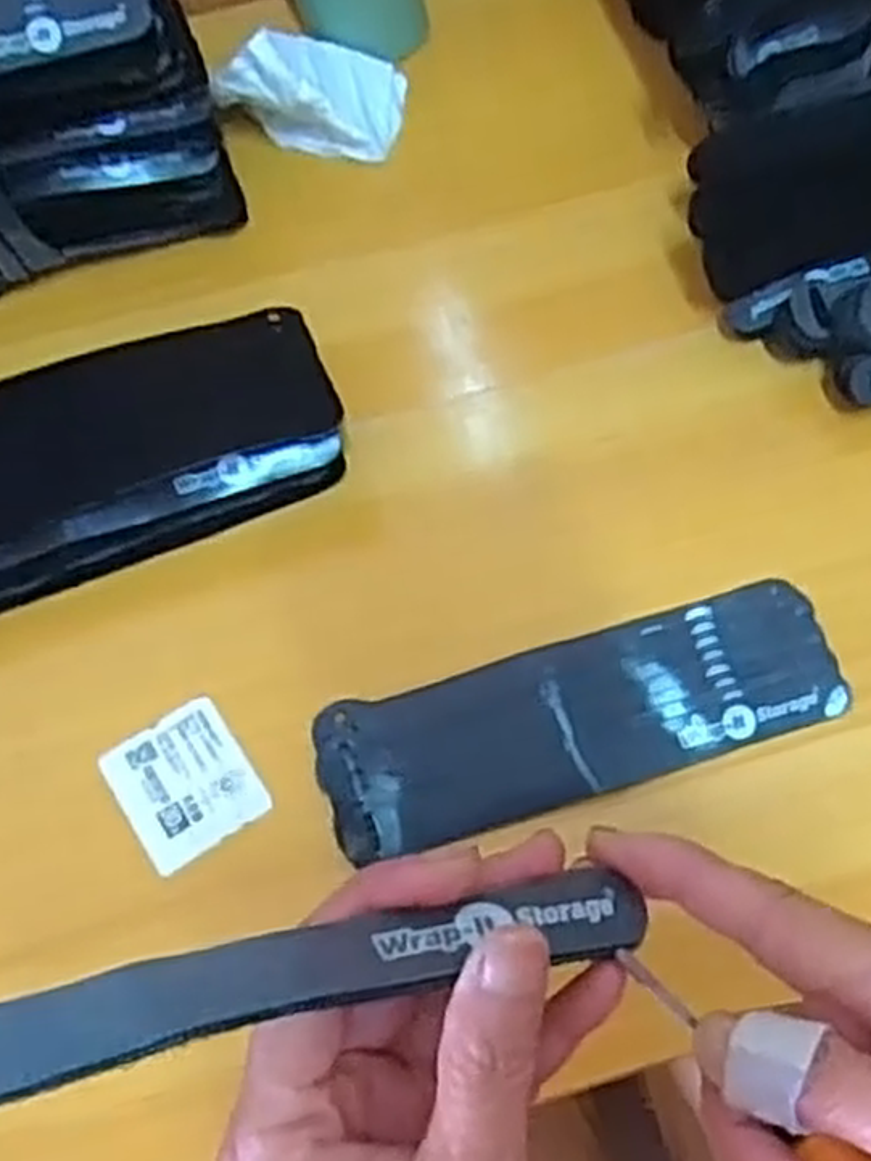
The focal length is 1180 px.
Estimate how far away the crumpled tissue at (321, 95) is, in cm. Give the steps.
Endpoints: (213, 74), (402, 129)
Actual size ≈ 9.8 cm
Size in pixels = sqrt((402 - 213)^2 + (129 - 74)^2) = 197 px
Depth = focal length * actual size / size in pixels = 1180 * 9.8 / 197 = 58.7 cm
